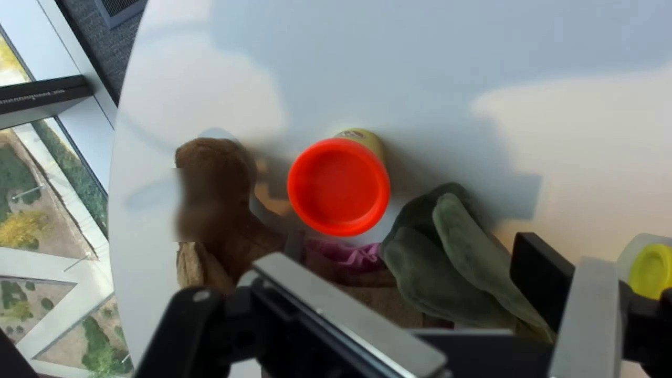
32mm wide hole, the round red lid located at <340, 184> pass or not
no
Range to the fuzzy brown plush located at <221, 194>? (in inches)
roughly 8.8in
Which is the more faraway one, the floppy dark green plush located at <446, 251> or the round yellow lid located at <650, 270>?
the round yellow lid
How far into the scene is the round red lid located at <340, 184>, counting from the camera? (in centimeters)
roughly 19.5cm
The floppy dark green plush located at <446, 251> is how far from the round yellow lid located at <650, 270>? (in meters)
roughly 0.123m
